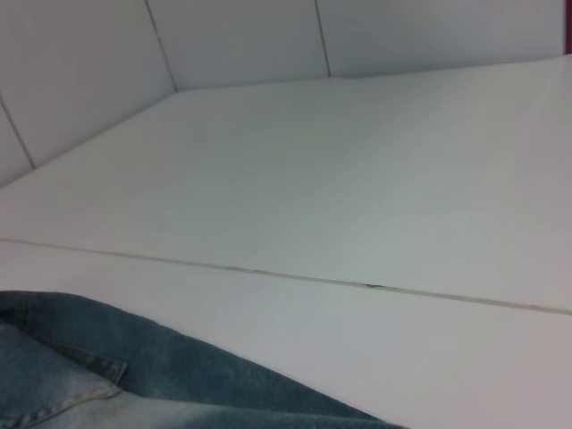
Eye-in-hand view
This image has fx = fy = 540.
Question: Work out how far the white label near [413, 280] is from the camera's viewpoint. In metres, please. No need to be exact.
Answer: White label not found.

Question: Find the tiled wall. Give the pixel, then the depth in metres.
Answer: [233, 40], 1.05 metres

Question: Let me check the distance from the spot at pixel [177, 192] to the spot at pixel [557, 219]. In metres, please. No need to be exact.
Answer: About 0.45 metres.

